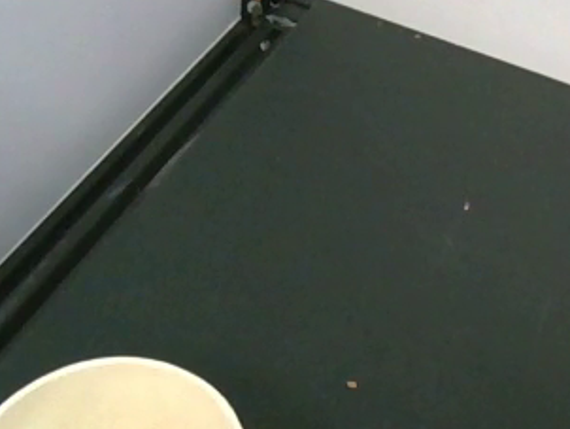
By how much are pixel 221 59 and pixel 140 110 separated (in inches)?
3.63

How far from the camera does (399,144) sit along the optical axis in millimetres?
537

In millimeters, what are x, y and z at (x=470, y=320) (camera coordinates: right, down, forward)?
(111, 63, 428)

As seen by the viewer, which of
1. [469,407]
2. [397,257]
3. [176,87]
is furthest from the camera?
[176,87]

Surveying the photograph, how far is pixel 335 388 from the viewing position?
391mm

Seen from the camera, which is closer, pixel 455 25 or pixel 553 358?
pixel 553 358

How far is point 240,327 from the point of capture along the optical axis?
1.363 ft

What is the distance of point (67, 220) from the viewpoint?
50.2cm

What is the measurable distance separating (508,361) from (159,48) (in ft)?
1.150

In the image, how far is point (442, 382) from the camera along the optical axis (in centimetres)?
39.6

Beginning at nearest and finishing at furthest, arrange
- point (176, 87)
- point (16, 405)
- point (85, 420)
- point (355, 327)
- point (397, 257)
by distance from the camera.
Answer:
point (16, 405) < point (85, 420) < point (355, 327) < point (397, 257) < point (176, 87)

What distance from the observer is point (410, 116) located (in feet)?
1.845

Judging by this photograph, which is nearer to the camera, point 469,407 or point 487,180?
point 469,407

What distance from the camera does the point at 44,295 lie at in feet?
1.419

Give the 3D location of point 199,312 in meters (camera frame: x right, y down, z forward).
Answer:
(-0.046, 0.055, 0.421)

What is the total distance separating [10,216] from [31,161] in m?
0.036

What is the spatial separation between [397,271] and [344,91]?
0.592ft

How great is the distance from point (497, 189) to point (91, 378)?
333 millimetres

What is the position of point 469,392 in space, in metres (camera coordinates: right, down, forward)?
(0.101, 0.097, 0.392)

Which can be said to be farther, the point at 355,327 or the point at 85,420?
the point at 355,327

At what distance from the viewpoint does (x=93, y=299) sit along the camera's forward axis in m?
0.424

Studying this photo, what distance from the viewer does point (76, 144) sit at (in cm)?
52.5

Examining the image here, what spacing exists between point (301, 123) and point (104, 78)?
0.445ft
